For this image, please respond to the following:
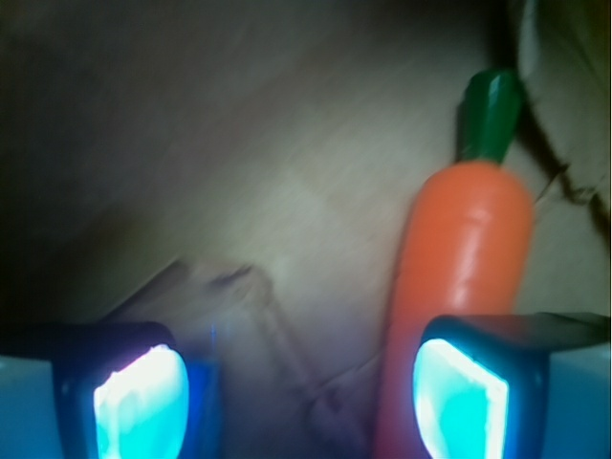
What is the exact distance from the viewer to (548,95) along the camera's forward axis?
0.330 ft

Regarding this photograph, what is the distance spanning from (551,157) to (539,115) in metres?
0.015

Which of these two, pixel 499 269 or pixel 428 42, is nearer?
pixel 499 269

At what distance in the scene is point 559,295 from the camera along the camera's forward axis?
0.314ft

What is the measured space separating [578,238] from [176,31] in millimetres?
159

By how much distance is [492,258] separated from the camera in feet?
0.261

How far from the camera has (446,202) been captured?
0.283 ft

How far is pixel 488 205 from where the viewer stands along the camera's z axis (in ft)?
0.267

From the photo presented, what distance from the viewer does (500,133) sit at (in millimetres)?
92

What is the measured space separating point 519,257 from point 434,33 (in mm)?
88

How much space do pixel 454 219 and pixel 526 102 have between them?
5.6 cm

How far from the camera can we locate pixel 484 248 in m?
0.080

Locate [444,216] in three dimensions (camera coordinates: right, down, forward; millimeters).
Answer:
(42, -5, 85)

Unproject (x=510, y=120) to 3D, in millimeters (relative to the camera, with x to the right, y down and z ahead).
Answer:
(68, -35, 93)

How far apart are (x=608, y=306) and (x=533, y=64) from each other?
0.288 feet

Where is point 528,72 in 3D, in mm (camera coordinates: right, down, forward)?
(82, -56, 101)

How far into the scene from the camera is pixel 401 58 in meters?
0.111

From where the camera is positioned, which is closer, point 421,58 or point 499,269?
point 499,269

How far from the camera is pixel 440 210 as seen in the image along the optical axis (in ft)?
0.284

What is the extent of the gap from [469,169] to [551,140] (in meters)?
0.043
